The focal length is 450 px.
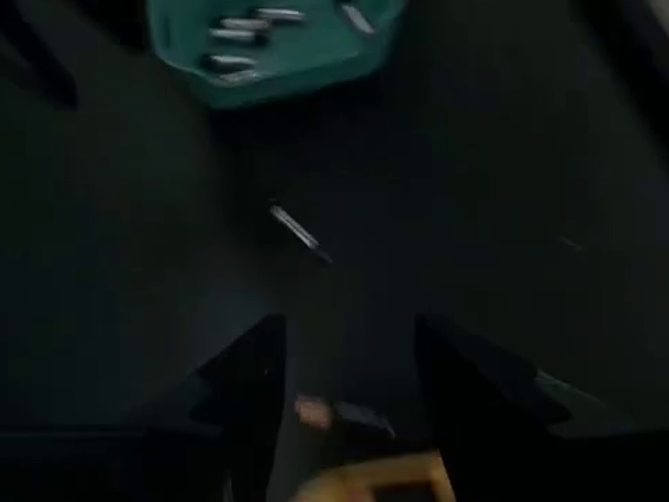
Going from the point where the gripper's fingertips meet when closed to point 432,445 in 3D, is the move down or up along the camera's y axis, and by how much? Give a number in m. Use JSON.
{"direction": "down", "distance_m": 0.088}

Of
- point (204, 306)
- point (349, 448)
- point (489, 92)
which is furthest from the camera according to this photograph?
point (489, 92)

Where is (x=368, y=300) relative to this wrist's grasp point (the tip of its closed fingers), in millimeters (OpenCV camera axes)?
(17, 11, 169)

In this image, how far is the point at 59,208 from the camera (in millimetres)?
309

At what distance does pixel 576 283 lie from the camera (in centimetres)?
27.5

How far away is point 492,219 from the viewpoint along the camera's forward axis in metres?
0.289

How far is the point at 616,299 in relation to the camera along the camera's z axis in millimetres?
271

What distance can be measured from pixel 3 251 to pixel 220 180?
0.162m

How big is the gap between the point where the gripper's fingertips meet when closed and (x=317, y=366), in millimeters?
167

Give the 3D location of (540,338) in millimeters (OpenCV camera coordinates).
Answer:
(116, 50, 267)

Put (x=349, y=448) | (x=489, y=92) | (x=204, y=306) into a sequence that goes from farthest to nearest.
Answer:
1. (x=489, y=92)
2. (x=204, y=306)
3. (x=349, y=448)

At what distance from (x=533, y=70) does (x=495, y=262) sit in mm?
141

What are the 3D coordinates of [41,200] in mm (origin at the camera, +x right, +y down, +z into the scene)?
(-211, -37, 312)

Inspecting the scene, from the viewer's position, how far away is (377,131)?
312mm

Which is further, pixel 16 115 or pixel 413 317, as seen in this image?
pixel 16 115

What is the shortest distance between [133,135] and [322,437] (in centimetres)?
24.5

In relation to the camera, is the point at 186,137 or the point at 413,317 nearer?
the point at 413,317

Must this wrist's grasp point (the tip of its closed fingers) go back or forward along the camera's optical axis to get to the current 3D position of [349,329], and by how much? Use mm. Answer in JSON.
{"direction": "forward", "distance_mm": 164}

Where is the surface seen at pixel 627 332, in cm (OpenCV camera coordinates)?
(16.3, 4.6, 26.5)

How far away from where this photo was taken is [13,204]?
31.3cm

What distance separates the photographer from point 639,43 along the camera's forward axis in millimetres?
307

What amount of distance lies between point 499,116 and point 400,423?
20.6 centimetres

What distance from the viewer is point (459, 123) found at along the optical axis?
1.017 ft

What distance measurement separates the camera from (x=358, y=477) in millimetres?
219

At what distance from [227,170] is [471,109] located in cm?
17.0

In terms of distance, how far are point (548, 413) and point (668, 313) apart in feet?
0.847

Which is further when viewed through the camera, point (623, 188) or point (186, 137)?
point (186, 137)
